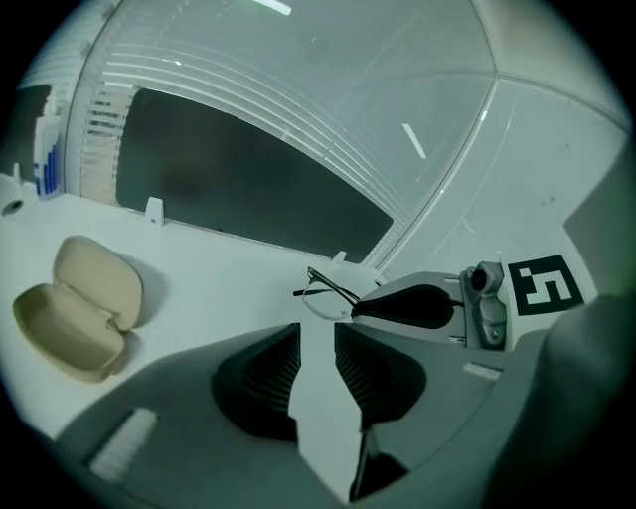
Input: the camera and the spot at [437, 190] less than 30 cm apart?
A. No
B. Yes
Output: A. No
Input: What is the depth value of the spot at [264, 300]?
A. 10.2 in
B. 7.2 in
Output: A. 10.2 in
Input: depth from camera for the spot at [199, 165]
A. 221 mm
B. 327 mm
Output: A. 221 mm
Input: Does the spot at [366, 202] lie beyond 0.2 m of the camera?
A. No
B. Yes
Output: B. Yes
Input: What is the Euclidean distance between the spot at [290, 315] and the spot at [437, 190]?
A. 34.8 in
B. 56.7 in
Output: A. 34.8 in
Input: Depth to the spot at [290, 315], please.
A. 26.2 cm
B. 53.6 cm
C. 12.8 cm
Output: A. 26.2 cm
